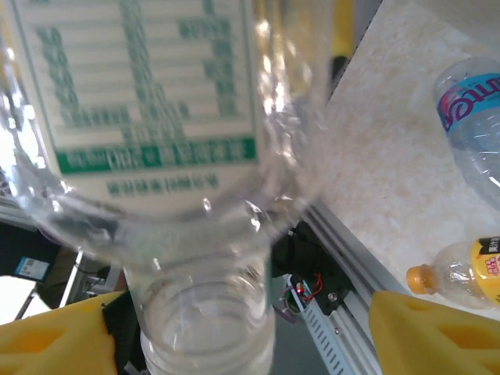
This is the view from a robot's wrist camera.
Query: Moving sideways at a steady speed, the bottle at (462, 273) would exit the picture quickest by heading which way, left or right?
Result: right
Query: Would a rightward sideways sweep of the gripper, in the camera's view, be the direction that could clip the bottle at (462, 273)?
Result: yes
